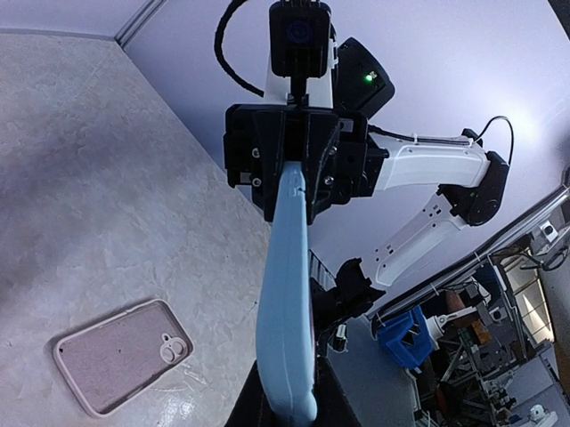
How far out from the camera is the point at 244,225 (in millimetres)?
608

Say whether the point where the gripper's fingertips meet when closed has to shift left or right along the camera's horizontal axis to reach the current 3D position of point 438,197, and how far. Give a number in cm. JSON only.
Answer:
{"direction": "right", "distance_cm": 24.1}

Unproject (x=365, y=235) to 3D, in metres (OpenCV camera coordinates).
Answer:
(0.200, 0.053, 0.777)

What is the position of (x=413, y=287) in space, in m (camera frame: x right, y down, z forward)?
(0.356, 0.205, 0.813)

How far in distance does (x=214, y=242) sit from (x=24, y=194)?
30.0 cm

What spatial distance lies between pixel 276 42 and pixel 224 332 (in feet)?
1.145

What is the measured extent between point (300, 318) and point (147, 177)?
44.1 cm

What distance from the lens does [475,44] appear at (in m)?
0.549

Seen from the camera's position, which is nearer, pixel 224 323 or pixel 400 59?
pixel 224 323

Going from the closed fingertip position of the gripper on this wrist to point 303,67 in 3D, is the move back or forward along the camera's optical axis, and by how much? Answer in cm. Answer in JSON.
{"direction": "forward", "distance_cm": 8.6}

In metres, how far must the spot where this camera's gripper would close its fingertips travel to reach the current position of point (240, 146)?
0.159

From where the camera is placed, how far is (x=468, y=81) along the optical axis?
23.04 inches

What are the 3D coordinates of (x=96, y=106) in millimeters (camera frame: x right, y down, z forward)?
(-304, -173, 422)

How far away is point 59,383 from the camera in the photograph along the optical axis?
18.3 cm

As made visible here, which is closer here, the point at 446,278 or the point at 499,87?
the point at 499,87

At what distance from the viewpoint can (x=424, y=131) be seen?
25.49 inches

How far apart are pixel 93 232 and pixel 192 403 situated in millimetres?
215

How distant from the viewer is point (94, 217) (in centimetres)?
31.9

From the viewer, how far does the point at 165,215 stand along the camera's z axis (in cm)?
43.1

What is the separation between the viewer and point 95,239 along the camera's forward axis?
0.305 meters

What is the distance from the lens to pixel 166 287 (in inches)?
14.00

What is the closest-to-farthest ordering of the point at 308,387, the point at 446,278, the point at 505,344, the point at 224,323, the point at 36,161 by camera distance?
the point at 308,387, the point at 36,161, the point at 224,323, the point at 446,278, the point at 505,344

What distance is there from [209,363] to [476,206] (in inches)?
16.72

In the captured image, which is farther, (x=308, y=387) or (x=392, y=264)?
(x=392, y=264)

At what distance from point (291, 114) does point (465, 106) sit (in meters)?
0.604

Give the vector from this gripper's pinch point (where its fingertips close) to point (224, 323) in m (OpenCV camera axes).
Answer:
(-0.083, 0.096, 0.307)

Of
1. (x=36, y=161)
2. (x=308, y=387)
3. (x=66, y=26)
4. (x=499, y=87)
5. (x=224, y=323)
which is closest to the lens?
(x=308, y=387)
